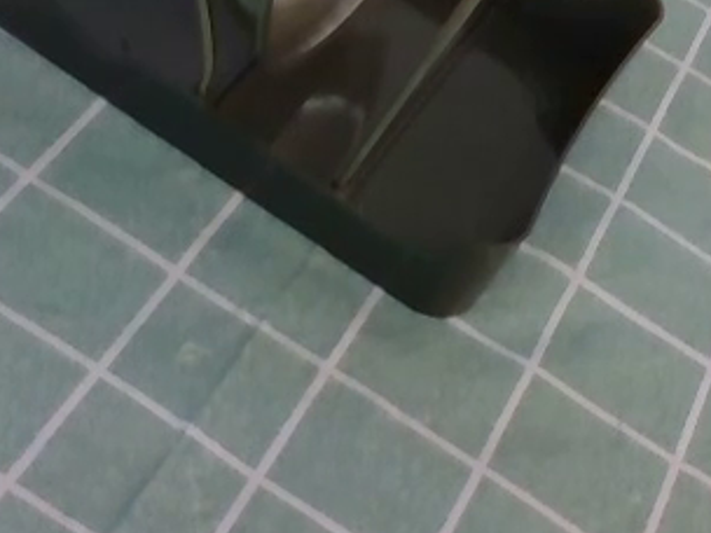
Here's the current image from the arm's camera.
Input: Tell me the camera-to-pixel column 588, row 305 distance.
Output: 0.432 m
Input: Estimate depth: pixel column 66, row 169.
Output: 0.390 m
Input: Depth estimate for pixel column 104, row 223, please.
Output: 0.385 m
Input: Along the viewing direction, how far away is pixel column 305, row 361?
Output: 0.384 m
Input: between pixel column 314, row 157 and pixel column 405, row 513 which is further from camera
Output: pixel column 314, row 157
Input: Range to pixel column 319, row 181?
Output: 0.395 m
